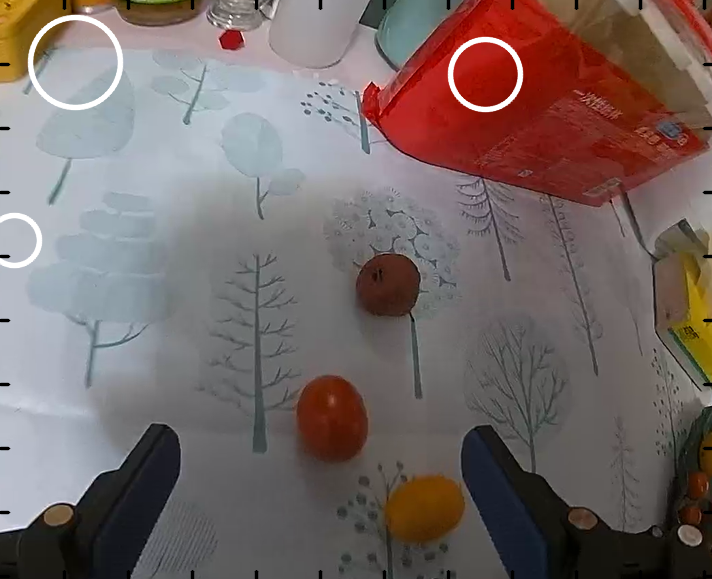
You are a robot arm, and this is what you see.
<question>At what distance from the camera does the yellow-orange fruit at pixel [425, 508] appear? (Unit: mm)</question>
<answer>159 mm, roughly.</answer>
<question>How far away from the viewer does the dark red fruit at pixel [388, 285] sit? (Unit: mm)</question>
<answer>Roughly 201 mm from the viewpoint.</answer>
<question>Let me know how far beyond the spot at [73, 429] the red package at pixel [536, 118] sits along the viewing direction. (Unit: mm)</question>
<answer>Looks like 95 mm.</answer>
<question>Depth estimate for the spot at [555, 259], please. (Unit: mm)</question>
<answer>311 mm.</answer>
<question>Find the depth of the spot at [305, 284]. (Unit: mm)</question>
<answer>That's 210 mm.</answer>
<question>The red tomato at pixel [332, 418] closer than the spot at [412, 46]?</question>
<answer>Yes</answer>
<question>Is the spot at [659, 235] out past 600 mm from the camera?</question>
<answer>No</answer>
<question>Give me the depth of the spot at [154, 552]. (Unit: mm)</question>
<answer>Close to 131 mm.</answer>
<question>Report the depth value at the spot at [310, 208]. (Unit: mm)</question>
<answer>Close to 232 mm.</answer>
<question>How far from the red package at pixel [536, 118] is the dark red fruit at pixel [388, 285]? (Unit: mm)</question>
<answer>Just about 150 mm.</answer>
